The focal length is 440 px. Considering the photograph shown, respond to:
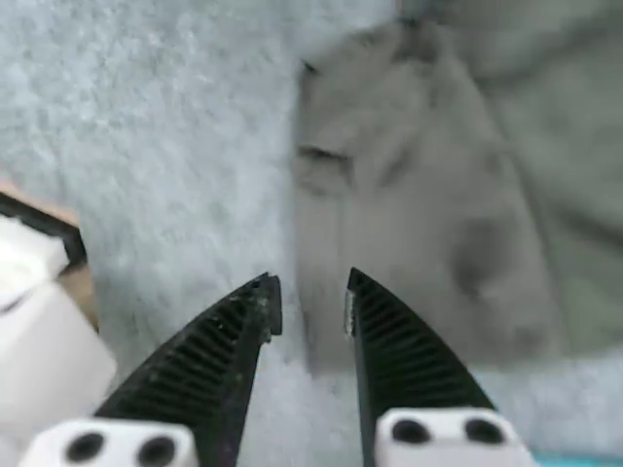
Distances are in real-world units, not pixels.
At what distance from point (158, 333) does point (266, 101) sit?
0.106 m

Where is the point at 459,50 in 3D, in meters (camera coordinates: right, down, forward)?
(0.048, -0.055, 0.138)

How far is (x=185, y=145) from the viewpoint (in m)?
0.150

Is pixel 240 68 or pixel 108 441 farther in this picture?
pixel 240 68

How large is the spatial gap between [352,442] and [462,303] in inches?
3.61

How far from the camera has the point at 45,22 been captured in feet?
0.433

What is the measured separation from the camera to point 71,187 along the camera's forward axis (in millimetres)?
155

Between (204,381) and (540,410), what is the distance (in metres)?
0.182

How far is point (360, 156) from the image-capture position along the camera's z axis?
15.2cm

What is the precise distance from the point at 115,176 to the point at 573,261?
17.3cm

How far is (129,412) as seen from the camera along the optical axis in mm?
81

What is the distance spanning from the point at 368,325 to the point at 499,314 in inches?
3.87

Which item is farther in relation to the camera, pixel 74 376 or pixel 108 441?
pixel 74 376

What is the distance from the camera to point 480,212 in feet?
0.531

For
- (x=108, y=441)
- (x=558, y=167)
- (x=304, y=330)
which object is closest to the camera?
(x=108, y=441)

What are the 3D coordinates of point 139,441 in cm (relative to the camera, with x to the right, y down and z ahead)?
(-2.7, 3.5, 7.2)

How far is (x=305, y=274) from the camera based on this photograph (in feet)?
0.567

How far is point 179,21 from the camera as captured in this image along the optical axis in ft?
0.436

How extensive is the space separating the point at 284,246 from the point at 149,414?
9.3cm

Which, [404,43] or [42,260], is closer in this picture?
[404,43]

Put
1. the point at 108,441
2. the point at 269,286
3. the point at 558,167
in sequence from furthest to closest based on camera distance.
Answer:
the point at 558,167 > the point at 269,286 > the point at 108,441

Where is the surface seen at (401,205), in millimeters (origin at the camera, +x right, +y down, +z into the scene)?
(35, -8, 160)

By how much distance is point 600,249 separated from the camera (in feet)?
0.553
